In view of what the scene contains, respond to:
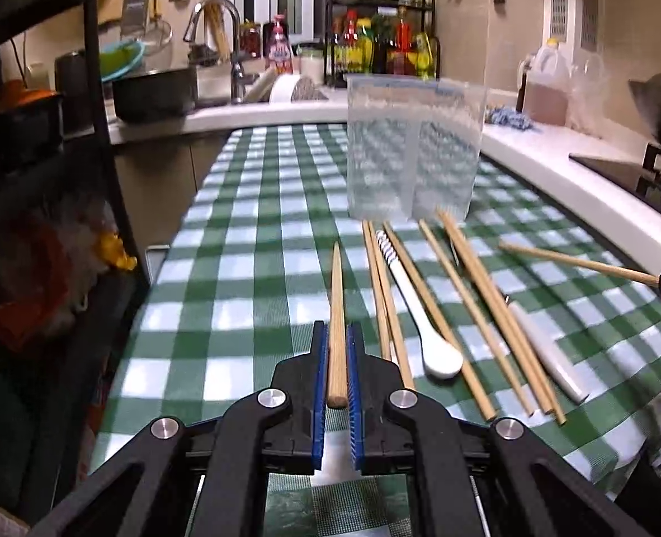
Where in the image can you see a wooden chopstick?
(336,290)

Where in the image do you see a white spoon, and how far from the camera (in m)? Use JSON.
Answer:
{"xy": [421, 323], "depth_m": 0.235}

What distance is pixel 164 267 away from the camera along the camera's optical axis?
0.30 m

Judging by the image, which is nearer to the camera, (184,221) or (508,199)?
(184,221)

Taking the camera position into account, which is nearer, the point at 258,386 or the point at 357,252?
the point at 258,386

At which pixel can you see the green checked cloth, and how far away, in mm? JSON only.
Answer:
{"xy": [237, 284], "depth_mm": 280}

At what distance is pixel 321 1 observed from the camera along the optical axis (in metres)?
1.09

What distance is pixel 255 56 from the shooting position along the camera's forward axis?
3.674ft

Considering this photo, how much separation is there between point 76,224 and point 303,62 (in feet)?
3.09

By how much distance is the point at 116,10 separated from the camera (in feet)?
2.85

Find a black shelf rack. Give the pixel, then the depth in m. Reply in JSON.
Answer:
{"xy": [94, 48], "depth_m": 0.528}

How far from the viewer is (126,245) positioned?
0.82m

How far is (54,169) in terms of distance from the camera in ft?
1.65

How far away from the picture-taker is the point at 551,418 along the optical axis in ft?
0.54

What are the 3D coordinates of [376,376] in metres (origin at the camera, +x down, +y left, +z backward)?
(0.031, -0.013, -0.096)

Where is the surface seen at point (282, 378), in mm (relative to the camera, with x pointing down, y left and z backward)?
(31, 14, -94)

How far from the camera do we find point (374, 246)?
1.060ft

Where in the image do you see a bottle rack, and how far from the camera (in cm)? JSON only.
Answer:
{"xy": [382, 43], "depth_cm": 105.8}

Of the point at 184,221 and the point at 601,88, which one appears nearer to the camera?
the point at 184,221

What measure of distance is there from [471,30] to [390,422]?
1159mm

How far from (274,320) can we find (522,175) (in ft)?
1.47

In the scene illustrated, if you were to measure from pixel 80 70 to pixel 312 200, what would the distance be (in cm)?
83.5

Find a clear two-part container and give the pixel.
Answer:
[413,150]
